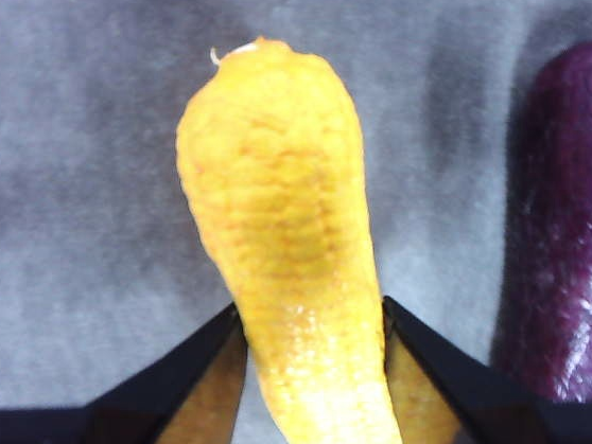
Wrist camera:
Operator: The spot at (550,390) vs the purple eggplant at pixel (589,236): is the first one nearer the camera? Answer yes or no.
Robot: Yes
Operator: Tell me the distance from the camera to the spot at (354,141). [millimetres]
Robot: 112mm
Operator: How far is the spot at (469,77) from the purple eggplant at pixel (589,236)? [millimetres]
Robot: 58mm
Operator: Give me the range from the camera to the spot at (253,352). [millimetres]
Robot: 120mm
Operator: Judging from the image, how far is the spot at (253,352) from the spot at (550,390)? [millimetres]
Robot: 66mm
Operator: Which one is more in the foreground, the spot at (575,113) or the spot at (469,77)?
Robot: The spot at (575,113)
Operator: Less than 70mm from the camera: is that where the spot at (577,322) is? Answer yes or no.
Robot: No
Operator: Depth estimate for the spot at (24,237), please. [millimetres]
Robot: 140mm
